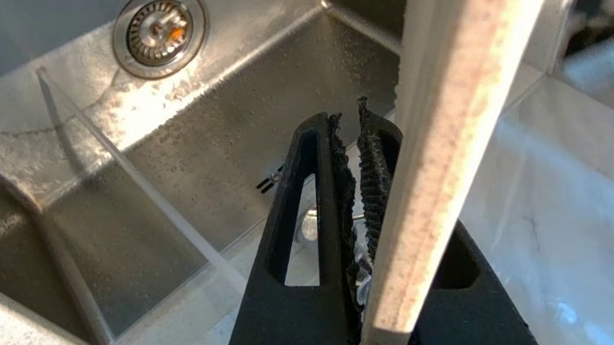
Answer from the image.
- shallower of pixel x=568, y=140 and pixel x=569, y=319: pixel x=569, y=319
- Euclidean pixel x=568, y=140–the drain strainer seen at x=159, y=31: 58.9 centimeters
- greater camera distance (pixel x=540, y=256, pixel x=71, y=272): pixel x=540, y=256
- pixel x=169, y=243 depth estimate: 57.9 centimeters
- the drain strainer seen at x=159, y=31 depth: 59.1 centimeters
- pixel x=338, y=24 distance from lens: 73.0 centimeters
